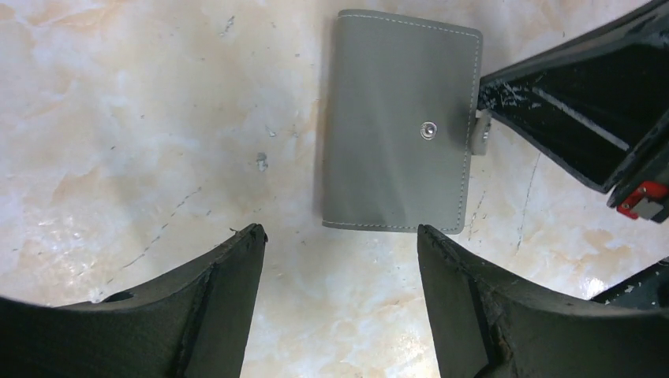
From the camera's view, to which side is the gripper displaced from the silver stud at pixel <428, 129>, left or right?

Left.

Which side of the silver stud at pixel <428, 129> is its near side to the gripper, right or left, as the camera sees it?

Left.

